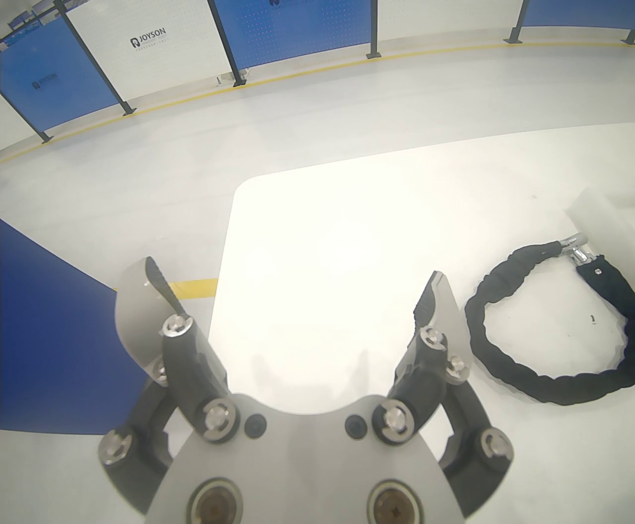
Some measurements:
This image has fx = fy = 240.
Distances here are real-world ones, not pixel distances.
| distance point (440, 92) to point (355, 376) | 233.6 centimeters. |
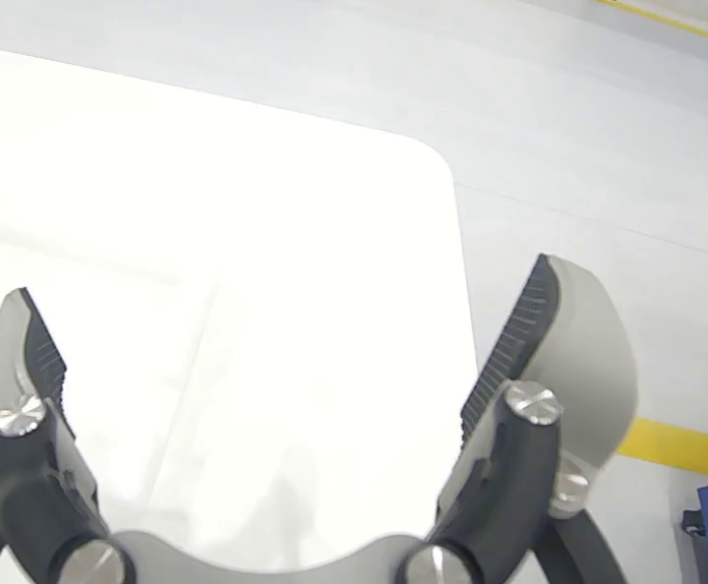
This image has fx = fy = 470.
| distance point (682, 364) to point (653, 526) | 44.1 centimeters. |
